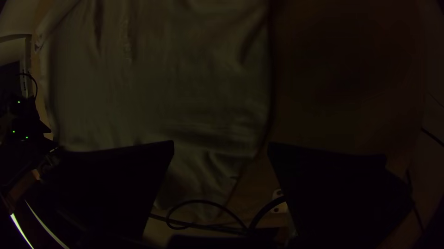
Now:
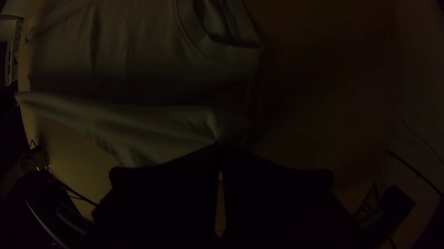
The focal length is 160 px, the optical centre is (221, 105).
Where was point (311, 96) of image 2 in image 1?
[339, 34]
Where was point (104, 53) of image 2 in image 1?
[108, 28]
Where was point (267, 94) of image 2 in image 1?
[288, 33]
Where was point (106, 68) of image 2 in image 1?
[110, 41]
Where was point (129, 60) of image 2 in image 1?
[133, 25]
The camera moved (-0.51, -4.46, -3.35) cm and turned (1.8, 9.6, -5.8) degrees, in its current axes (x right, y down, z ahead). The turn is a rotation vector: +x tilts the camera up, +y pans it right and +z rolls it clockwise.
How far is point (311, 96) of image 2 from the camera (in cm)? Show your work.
Same point in image 1: (339, 34)
Lens distortion: too large to triangulate
Depth by eye ≈ 16.8 cm
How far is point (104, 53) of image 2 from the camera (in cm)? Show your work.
Same point in image 1: (108, 28)
Lens distortion: too large to triangulate
Depth by eye ≈ 16.6 cm
